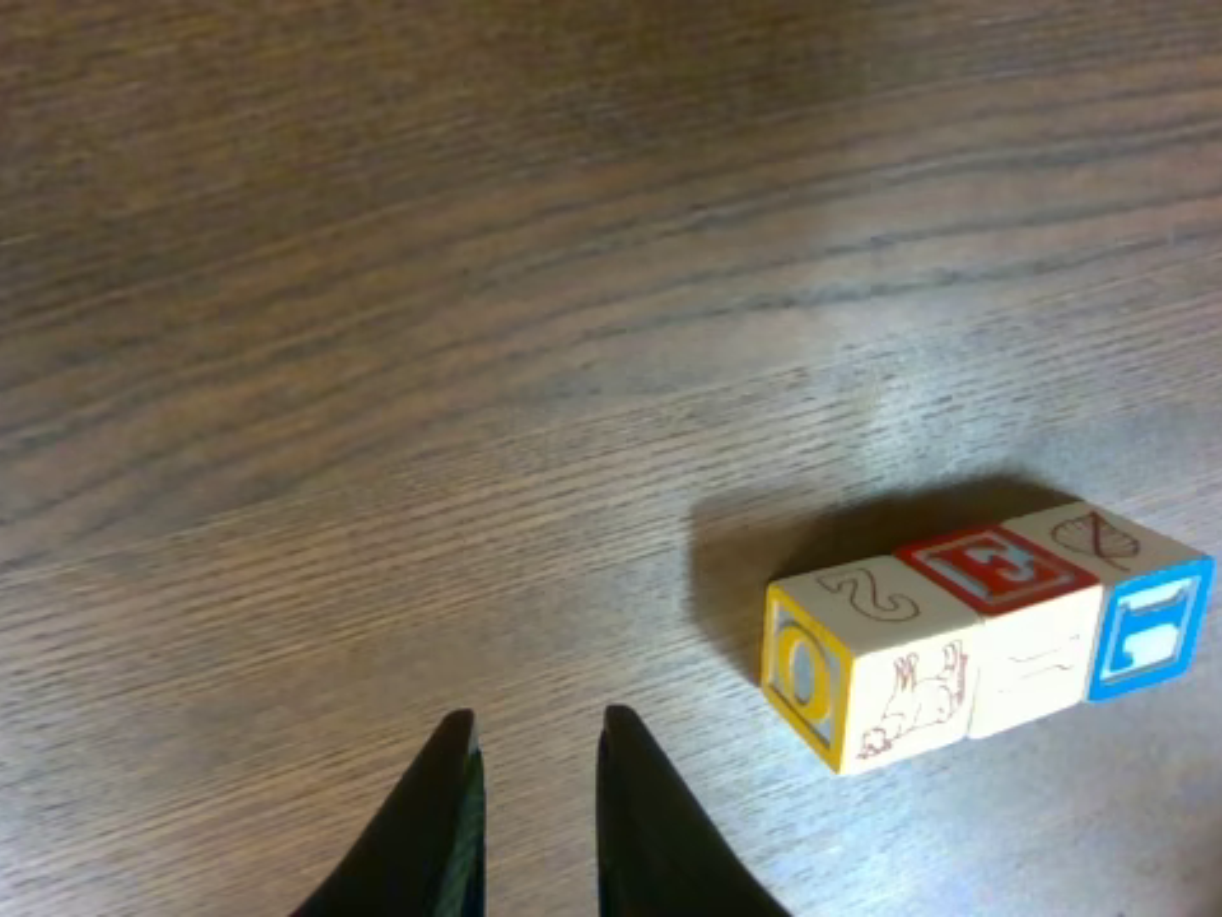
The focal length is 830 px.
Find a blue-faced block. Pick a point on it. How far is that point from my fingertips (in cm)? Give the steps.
Where the fingertips would meet: pixel (538, 753), depth ≈ 9.5 cm
Blue-faced block: pixel (1151, 571), depth ≈ 17.2 cm
Ahead = object depth - fingertip depth = 17.2 - 9.5 = 7.7 cm
Right of the fingertips ≈ 12.8 cm
Down from the fingertips ≈ -1.0 cm
Straight-line distance = √(ahead² + right² + down²) = √(7.7² + 12.8² + (-1.0)²) = 15.0 cm
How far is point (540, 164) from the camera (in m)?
0.13
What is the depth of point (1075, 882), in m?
0.26
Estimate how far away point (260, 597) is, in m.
0.14
